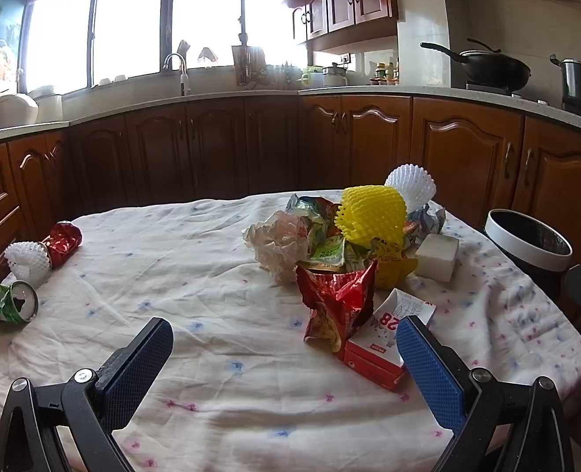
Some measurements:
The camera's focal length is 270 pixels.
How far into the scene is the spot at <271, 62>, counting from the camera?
The depth of the spot at <271, 62> is 1.87 metres.

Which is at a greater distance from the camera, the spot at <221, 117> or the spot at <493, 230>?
Measured from the camera, the farther of the spot at <221, 117> and the spot at <493, 230> is the spot at <221, 117>.

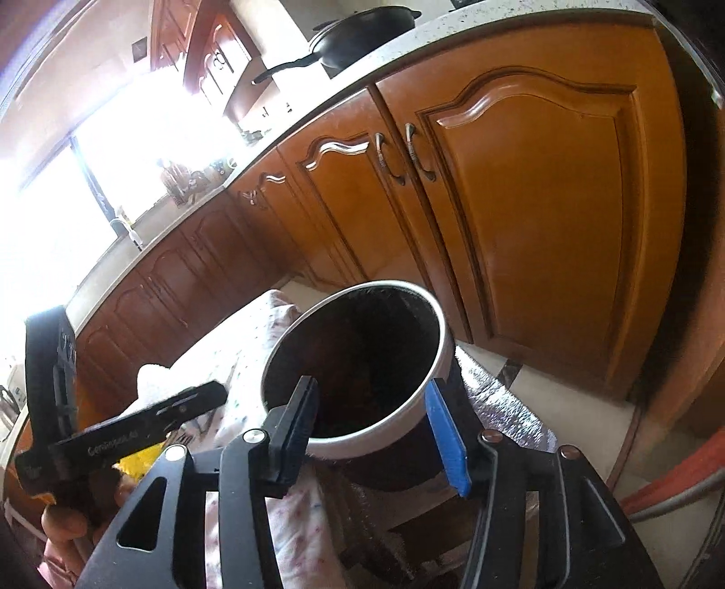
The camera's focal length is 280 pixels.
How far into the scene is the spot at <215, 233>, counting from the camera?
The depth of the spot at <215, 233> is 1.42 metres.

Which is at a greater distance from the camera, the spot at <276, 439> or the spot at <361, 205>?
Measured from the camera, the farther of the spot at <276, 439> and the spot at <361, 205> is the spot at <361, 205>.

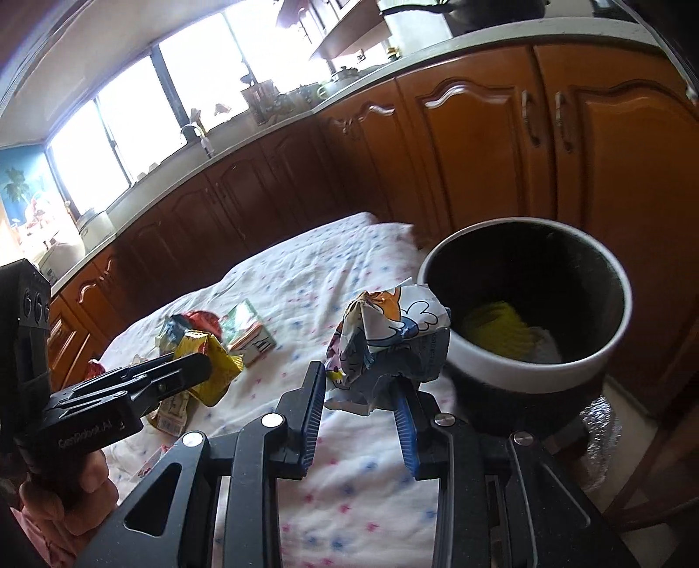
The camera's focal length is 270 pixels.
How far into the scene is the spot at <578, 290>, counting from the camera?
The depth of the spot at <578, 290> is 0.22 metres.

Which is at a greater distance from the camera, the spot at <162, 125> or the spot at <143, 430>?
Measured from the camera, the farther of the spot at <162, 125> and the spot at <143, 430> is the spot at <162, 125>.

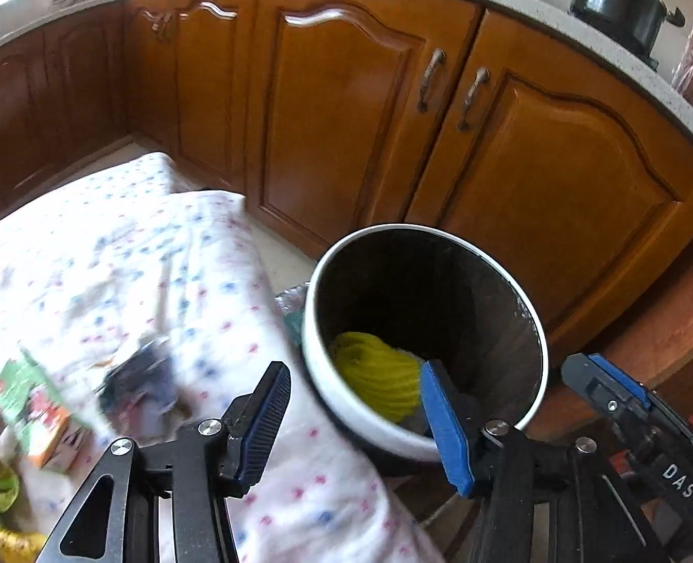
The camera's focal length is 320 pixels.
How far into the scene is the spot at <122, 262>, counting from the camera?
The depth of the spot at <122, 262> is 0.23 metres.

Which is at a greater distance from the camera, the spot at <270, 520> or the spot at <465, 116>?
Measured from the camera, the farther of the spot at <270, 520> and the spot at <465, 116> is the spot at <465, 116>.

